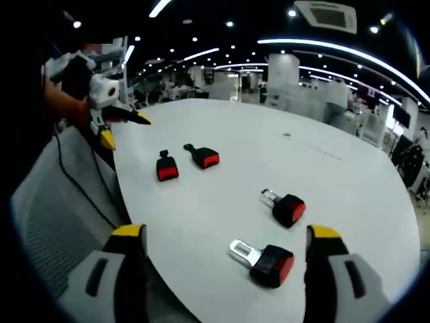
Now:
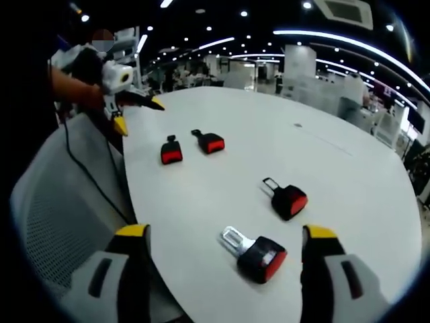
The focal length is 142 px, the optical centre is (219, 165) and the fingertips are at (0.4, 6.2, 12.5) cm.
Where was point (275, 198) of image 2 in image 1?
[276, 207]
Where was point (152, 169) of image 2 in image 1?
[150, 187]
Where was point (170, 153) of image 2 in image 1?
[166, 169]
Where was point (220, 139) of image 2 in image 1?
[215, 153]
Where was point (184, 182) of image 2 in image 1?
[184, 198]
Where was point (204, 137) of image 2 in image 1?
[198, 152]
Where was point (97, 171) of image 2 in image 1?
[87, 186]
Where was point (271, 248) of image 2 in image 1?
[280, 255]
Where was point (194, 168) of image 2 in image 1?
[191, 184]
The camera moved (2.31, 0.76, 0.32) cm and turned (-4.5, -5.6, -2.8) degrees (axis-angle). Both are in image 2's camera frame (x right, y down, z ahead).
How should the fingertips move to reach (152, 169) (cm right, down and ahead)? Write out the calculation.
Same point in image 1: (150, 187)
Lens distortion: too large to triangulate
Depth ≈ 29.9 cm
Right of the camera ≈ -15.3 cm
Down from the camera ≈ 1.1 cm
From the fingertips = (right, down, depth) − fingertips = (-15.3, 1.1, 29.9) − (0.4, 6.2, 12.5) = (-15.7, -5.1, 17.4) cm
Would the fingertips close on that exact spot? no
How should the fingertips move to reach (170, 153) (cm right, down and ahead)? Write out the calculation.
Same point in image 1: (166, 169)
Lens distortion: small
Without the rotation = (166, 169) rotated by (4.5, 5.6, 2.8) degrees = (181, 156)
Parallax in x = 181 − 170 = 11 px
Pixels from centre = 181 − 219 = -38 px
Depth = (focal length × move right − pixels from centre × move ahead) / parallax = (142 × 2.31 − (-38) × 0.32) / 11 = (328.02 − (-12.16)) / 11 = 340.18 / 11 = 30.9 cm
Right of the camera ≈ -11.1 cm
Down from the camera ≈ -2.7 cm
From the fingertips = (right, down, depth) − fingertips = (-11.1, -2.7, 30.9) − (0.4, 6.2, 12.5) = (-11.5, -8.9, 18.4) cm
Would the fingertips close on that exact spot? no
